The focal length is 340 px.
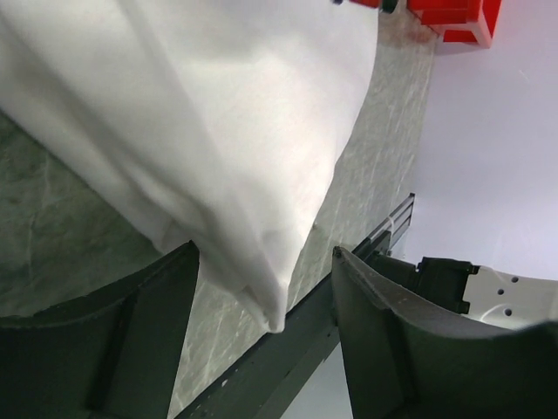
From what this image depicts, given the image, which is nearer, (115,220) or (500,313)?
(115,220)

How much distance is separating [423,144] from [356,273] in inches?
25.23

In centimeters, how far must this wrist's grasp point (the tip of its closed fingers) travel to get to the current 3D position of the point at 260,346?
15.8

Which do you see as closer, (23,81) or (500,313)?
(23,81)

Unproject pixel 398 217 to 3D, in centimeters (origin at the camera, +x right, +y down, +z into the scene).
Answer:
(22.3, 1.1, 62.8)

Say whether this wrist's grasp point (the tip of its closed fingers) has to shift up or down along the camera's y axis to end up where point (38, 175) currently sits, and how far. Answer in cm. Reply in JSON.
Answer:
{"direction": "up", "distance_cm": 3.0}

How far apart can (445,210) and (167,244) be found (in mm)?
657

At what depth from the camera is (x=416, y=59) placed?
48.8 cm

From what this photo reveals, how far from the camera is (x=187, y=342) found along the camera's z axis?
0.201 meters

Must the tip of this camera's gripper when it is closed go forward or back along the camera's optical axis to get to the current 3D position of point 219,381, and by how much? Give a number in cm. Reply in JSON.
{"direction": "forward", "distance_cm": 9.0}

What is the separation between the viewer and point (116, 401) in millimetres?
78

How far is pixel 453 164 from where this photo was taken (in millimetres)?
655

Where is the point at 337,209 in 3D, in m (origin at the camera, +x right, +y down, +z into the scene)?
(0.063, -0.003, 0.357)

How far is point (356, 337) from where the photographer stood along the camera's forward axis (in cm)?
10.4

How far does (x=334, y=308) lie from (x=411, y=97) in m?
0.331

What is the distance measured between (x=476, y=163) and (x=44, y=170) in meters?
0.693

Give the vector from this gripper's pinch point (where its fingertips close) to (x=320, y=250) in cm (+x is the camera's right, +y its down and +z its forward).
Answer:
(4.9, 2.2, 19.5)

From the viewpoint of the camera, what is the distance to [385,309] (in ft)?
0.266

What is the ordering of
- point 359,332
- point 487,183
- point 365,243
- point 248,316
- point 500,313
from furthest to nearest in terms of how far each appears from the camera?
point 487,183 → point 365,243 → point 500,313 → point 248,316 → point 359,332

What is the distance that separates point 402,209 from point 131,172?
23.31 inches

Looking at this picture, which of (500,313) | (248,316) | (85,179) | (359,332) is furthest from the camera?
(500,313)

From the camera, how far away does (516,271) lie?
65.2cm

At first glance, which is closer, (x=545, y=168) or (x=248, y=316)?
(x=248, y=316)

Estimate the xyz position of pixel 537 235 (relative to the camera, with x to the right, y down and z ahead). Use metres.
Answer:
(0.475, 0.043, 0.617)

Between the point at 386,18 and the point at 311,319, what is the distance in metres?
0.323

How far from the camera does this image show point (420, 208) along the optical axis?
0.714 metres

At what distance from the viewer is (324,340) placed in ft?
1.345
